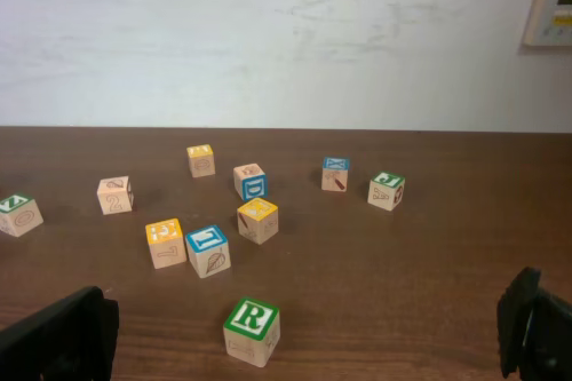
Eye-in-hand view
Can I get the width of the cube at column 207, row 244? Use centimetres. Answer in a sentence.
For the cube at column 207, row 244, the width is 3.6 cm.
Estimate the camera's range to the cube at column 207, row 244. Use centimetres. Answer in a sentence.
The cube at column 207, row 244 has a depth from the camera of 32.8 cm.
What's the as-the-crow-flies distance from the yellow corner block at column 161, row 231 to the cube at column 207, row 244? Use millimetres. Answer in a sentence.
As the crow flies, the yellow corner block at column 161, row 231 to the cube at column 207, row 244 is 48 mm.
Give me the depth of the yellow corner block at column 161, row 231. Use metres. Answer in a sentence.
The yellow corner block at column 161, row 231 lies at roughly 0.342 m from the camera.
